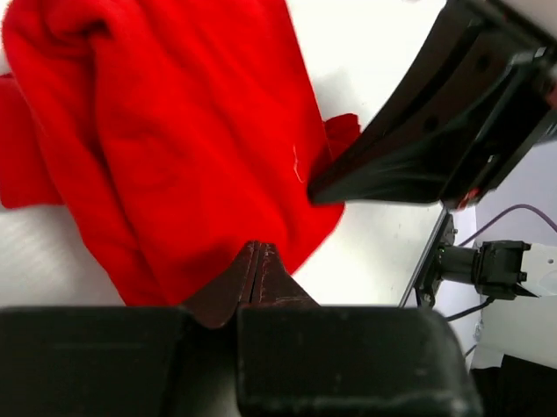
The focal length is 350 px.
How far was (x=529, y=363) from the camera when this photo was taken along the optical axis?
3.985ft

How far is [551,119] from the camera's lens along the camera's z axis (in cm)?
16.6

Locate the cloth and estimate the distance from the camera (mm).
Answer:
[174,147], 151 mm

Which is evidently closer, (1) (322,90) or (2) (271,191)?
(2) (271,191)

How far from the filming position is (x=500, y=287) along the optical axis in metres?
0.523

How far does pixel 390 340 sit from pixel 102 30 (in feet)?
0.480

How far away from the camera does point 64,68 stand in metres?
0.131

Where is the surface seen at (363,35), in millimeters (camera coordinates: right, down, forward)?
(89, -182, 364)

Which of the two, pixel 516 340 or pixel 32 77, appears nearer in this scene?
pixel 32 77

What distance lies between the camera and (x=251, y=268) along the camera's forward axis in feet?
0.360

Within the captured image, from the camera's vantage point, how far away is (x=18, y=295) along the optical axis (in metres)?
0.147

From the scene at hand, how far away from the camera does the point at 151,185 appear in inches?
5.88

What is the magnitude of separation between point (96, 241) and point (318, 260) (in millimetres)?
218

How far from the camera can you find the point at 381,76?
405mm

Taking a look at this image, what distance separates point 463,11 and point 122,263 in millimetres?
199

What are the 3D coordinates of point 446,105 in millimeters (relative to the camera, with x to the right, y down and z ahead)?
(82, -50, 168)

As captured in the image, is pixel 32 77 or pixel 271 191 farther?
pixel 271 191
